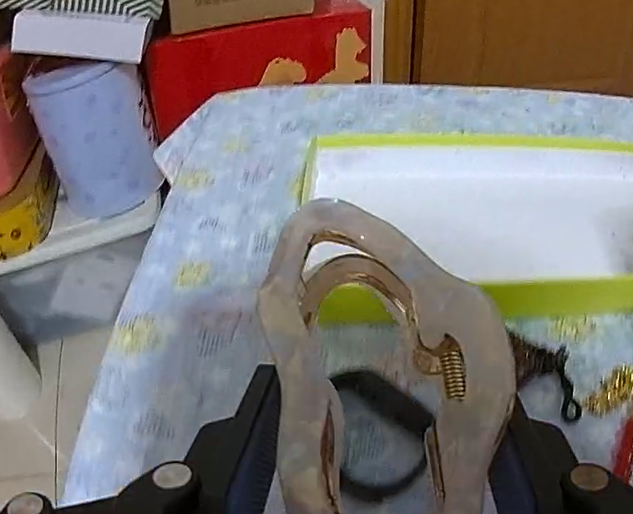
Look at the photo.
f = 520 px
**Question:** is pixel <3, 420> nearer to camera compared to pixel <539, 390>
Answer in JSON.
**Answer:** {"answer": false}

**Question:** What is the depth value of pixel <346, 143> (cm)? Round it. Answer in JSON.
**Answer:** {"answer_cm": 37}

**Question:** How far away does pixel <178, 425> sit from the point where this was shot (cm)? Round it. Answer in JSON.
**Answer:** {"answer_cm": 24}

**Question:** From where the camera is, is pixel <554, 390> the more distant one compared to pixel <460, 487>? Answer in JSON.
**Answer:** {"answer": true}

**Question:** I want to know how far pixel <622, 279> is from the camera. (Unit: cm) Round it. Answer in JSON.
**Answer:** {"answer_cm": 24}

